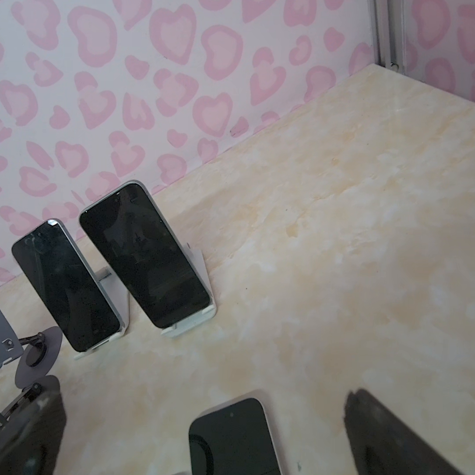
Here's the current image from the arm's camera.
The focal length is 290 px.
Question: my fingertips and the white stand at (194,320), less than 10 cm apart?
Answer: No.

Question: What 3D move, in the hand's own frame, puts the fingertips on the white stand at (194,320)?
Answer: Left by 1.0 cm / down by 12.8 cm / forward by 18.9 cm.

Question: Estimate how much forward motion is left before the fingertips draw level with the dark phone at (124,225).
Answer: 19.4 cm.

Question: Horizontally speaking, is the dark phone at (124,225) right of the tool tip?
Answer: No.

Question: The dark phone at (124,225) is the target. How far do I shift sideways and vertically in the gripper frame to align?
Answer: Left by 7.5 cm / down by 2.5 cm.

